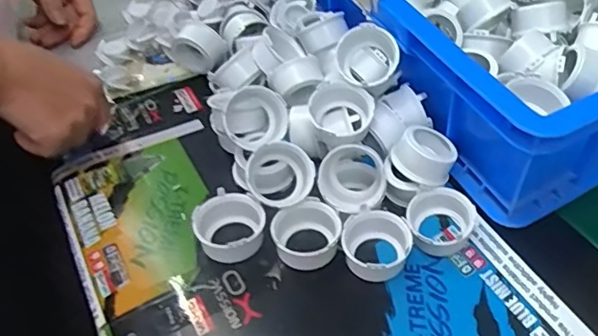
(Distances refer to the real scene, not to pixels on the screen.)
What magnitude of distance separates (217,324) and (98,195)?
171 mm

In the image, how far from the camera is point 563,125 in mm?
354

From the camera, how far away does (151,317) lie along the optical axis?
414 millimetres

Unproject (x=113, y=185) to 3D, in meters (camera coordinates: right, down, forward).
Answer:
(-0.160, 0.015, 0.506)

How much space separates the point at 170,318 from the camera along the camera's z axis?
410 millimetres

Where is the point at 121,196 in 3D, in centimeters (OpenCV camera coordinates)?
(-15.1, 2.5, 49.8)

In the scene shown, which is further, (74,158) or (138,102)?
(138,102)

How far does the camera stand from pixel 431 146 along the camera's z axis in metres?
0.444

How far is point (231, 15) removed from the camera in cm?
60.1

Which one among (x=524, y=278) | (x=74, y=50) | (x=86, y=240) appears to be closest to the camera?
(x=524, y=278)

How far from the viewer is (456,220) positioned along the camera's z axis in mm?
448

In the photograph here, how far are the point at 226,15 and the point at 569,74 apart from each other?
0.361m

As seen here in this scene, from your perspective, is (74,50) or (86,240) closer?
(86,240)

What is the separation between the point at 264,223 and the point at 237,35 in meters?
0.233

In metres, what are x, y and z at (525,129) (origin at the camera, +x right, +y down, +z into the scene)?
(0.156, -0.027, 0.357)

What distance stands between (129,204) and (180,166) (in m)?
0.057

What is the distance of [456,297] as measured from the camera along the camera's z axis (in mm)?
405

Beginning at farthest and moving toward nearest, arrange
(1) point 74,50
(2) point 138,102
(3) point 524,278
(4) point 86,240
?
1. (1) point 74,50
2. (2) point 138,102
3. (4) point 86,240
4. (3) point 524,278

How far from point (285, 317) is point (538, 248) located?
0.208 m

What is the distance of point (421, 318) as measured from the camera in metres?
0.396

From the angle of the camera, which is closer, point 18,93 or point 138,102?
point 18,93

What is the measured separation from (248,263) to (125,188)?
139 mm

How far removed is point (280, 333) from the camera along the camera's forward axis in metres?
0.395
